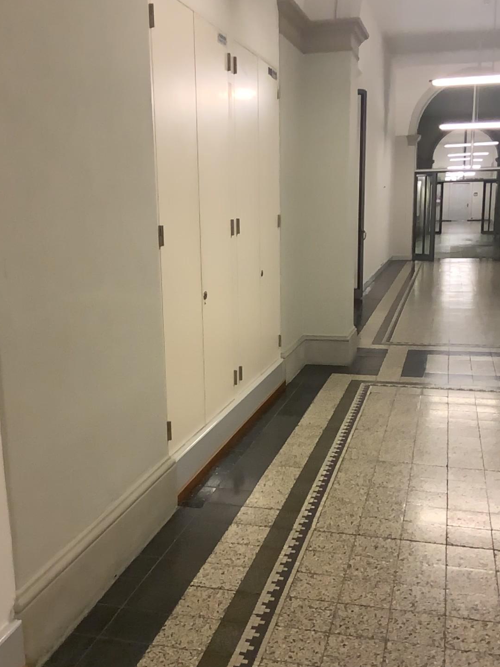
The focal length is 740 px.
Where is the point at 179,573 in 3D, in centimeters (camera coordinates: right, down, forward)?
(-30, 100, 308)

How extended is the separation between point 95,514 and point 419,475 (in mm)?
1924

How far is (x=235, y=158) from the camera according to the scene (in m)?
4.70

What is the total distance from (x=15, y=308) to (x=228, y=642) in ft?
4.50

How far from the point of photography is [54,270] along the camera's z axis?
101 inches

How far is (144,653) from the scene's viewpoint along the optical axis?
2.54m

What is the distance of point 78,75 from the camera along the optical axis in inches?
107

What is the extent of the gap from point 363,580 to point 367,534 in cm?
42

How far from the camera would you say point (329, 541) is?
3.35 metres

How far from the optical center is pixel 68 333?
268 cm

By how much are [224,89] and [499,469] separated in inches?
108

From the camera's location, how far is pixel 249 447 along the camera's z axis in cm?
466

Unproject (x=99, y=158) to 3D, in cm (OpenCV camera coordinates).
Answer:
(-59, -68, 290)

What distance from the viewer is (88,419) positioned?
2868 millimetres

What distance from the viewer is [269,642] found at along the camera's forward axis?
2.60m

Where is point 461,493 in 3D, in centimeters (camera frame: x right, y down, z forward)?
(110, 83, 384)
